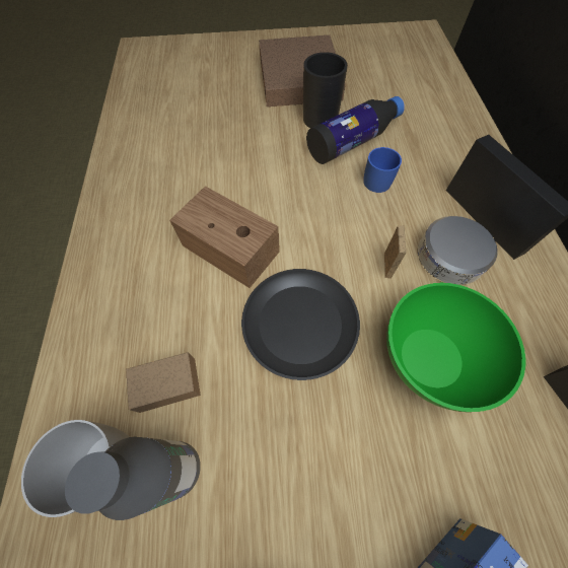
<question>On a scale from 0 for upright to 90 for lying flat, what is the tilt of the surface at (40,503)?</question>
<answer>1 degree</answer>
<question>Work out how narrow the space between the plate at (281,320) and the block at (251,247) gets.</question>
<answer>1 centimetre</answer>
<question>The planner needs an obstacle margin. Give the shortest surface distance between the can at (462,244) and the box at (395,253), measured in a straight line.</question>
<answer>3 centimetres</answer>
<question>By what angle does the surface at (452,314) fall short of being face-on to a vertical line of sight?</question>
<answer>60 degrees</answer>
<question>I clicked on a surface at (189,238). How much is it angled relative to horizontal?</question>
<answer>90 degrees</answer>
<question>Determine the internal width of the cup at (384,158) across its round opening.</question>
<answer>4 centimetres</answer>
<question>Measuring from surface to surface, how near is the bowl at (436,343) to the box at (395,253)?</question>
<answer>4 centimetres</answer>
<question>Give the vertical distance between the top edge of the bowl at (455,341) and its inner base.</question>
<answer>6 centimetres</answer>
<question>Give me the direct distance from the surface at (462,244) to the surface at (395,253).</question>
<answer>9 centimetres</answer>
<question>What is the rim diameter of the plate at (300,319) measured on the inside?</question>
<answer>13 centimetres</answer>
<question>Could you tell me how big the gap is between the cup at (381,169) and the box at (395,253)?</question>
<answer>10 centimetres</answer>
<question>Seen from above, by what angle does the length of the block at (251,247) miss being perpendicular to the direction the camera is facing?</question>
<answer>35 degrees</answer>
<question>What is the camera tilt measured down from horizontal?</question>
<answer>63 degrees</answer>
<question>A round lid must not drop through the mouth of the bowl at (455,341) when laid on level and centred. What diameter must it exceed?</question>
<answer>12 centimetres</answer>
